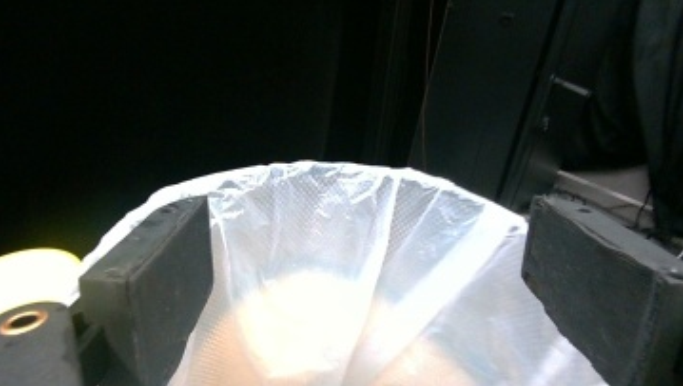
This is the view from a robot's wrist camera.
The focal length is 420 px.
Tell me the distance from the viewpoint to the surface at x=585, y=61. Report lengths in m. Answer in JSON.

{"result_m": 1.65}

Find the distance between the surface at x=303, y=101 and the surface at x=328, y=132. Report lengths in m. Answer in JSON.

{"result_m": 0.19}

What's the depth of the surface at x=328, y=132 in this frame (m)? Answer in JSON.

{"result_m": 1.55}

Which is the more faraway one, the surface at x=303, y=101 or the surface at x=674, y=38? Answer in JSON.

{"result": "surface at x=674, y=38"}

